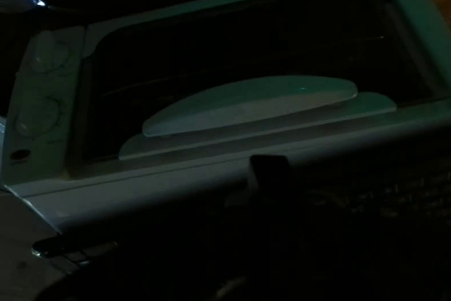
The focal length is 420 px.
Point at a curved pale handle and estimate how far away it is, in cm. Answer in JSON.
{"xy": [257, 98], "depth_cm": 26.8}
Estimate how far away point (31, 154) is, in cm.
33.2
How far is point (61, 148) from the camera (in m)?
0.330
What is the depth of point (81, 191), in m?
0.334
